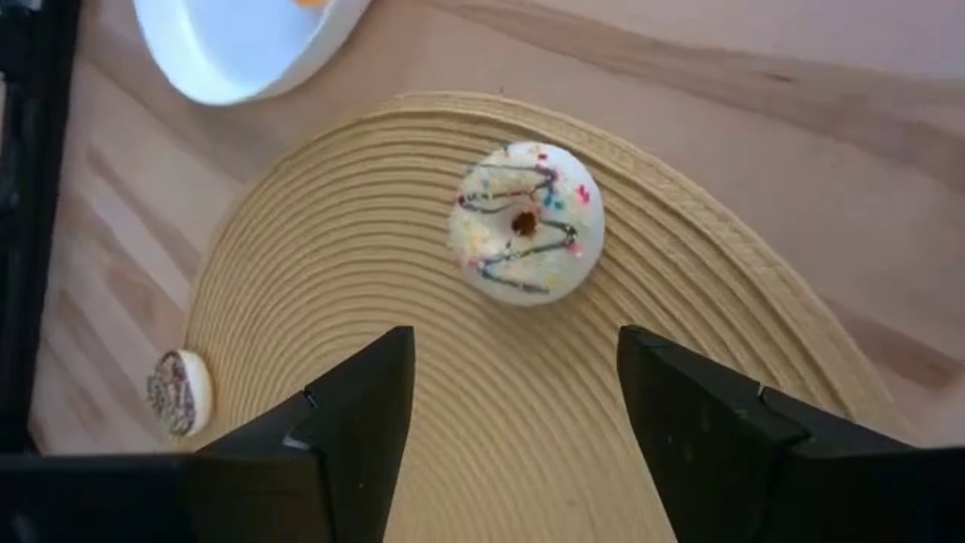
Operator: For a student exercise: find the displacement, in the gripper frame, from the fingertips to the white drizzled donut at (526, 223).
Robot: right 0.3 cm / up 1.7 cm / forward 4.4 cm
